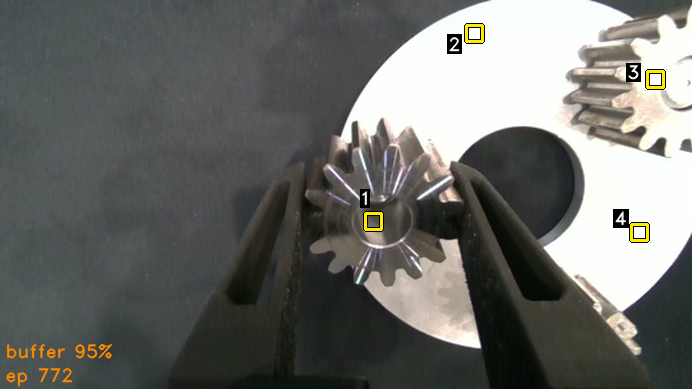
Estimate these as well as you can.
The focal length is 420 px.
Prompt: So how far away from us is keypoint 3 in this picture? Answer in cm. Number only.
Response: 11.7

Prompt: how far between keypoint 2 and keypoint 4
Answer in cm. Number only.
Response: 9.8

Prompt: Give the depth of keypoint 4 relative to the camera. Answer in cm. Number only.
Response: 15.7

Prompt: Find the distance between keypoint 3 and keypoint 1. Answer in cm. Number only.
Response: 8.9

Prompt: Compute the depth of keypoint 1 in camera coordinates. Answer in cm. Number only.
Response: 10.8

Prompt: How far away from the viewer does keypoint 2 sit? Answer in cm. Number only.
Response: 14.1

